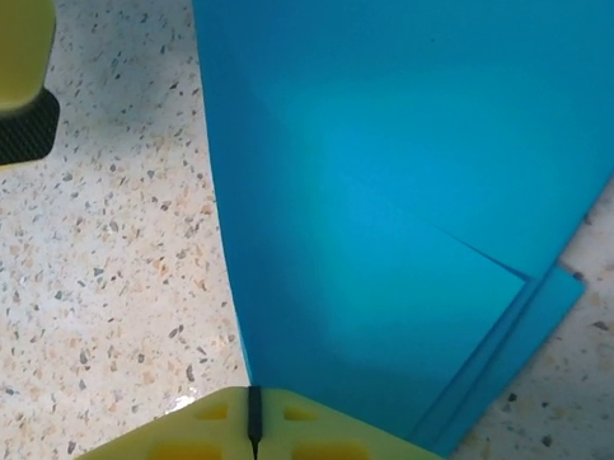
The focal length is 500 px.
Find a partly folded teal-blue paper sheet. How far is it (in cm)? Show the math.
Pixel: (388, 175)
Edge pixels: (216, 188), (601, 188)
Apparent size = 601 − 216 = 385 px
Real size ≈ 8.5 cm
Distance = focal length × real size / apparent size = 500 × 8.5 / 385 = 11.0 cm
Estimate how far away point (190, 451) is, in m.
0.069
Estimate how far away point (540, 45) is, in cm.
9.7
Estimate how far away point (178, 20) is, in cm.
15.9
